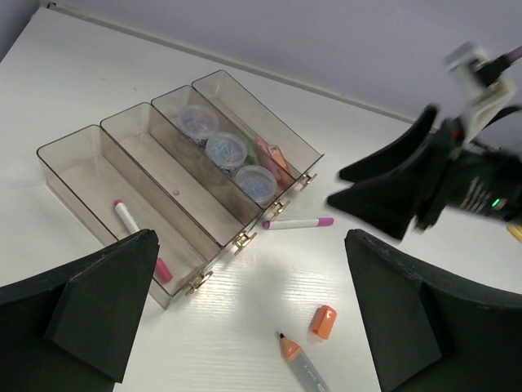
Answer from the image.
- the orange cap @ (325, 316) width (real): 2.6 centimetres
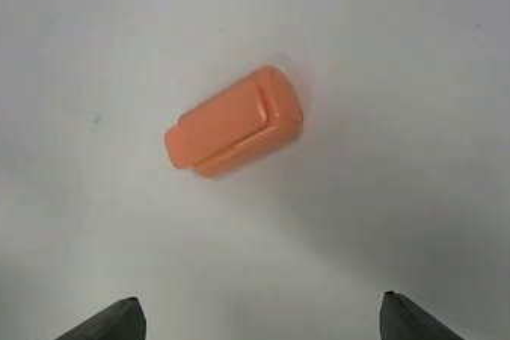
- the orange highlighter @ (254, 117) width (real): 2.3 centimetres
